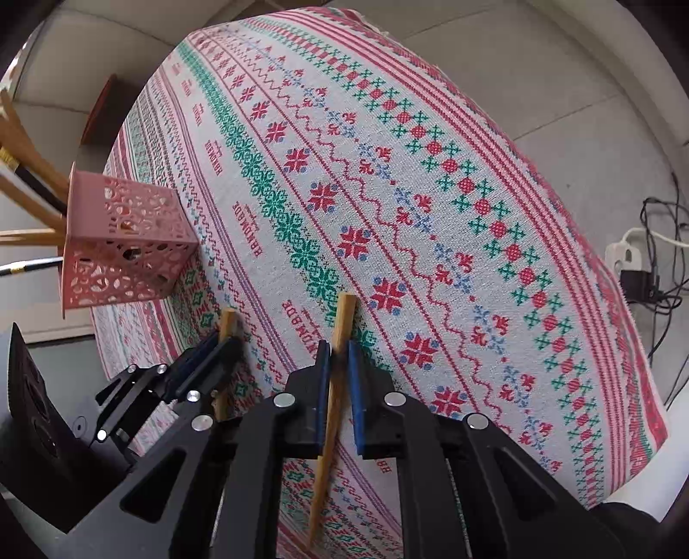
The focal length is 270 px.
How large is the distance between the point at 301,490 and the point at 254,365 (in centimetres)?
9.9

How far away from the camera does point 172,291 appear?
0.188 meters

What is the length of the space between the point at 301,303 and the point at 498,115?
0.403m

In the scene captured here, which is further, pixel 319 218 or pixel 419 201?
pixel 319 218

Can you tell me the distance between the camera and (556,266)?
0.081 meters

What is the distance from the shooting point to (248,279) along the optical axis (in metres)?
0.149

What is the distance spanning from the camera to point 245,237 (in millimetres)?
148

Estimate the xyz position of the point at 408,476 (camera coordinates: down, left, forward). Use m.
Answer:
(0.046, -0.016, 0.049)

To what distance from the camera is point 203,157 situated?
16.7cm

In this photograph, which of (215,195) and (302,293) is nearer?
(302,293)

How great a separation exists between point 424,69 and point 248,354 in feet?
0.642

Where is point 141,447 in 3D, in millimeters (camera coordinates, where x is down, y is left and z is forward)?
(276, 337, 288)

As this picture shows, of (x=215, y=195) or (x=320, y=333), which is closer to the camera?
(x=320, y=333)

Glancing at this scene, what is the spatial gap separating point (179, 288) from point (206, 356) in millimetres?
69

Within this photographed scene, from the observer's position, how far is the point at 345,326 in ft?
0.393

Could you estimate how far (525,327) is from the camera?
0.088 metres

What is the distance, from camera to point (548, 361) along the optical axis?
8.3 centimetres

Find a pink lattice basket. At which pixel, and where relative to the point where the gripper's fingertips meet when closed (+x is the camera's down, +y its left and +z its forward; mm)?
(125,241), offset (-62, 127, -13)
